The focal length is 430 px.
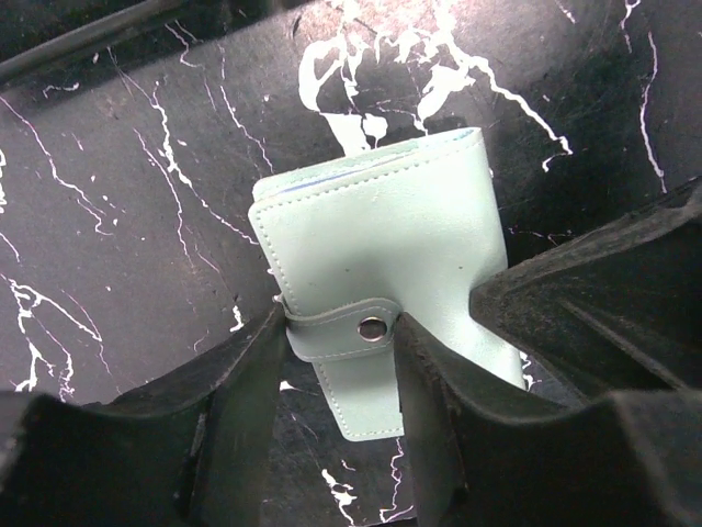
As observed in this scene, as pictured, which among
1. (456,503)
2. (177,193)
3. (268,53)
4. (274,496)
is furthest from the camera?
(274,496)

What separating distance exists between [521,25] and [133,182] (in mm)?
136

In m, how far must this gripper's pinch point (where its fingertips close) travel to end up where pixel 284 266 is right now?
0.027

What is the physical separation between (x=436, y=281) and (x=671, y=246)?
68 mm

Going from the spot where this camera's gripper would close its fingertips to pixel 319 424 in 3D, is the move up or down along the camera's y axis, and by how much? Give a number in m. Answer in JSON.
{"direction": "down", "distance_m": 0.052}

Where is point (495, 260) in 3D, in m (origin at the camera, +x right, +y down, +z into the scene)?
(0.050, -0.002, 0.141)

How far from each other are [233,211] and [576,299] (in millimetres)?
112

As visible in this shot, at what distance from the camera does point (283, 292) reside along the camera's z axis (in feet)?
0.475

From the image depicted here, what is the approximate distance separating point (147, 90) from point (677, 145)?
0.172m

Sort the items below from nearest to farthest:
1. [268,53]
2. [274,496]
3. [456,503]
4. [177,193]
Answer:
[456,503]
[268,53]
[177,193]
[274,496]

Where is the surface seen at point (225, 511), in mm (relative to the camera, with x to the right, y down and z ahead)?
(-23, 47, 82)

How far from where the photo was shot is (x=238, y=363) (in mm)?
95

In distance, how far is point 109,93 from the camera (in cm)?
14.0

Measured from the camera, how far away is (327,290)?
14.3 centimetres

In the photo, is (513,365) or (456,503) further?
(513,365)

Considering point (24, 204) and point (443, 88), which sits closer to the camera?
point (443, 88)

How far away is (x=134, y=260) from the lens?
0.540 ft

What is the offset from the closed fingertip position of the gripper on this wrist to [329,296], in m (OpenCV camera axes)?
(-0.003, -0.009, -0.005)

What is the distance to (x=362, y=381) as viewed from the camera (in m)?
0.160

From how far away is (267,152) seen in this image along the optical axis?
145mm

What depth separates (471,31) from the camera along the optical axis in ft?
0.416

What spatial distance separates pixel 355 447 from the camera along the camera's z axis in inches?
7.80

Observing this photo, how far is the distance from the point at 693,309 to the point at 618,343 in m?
0.017

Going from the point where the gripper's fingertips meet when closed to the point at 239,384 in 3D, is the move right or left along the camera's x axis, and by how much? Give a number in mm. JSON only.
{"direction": "left", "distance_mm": 20}

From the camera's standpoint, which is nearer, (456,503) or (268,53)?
(456,503)

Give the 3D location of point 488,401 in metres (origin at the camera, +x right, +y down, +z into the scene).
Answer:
(0.025, 0.023, 0.074)

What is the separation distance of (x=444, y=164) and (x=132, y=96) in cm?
10.3
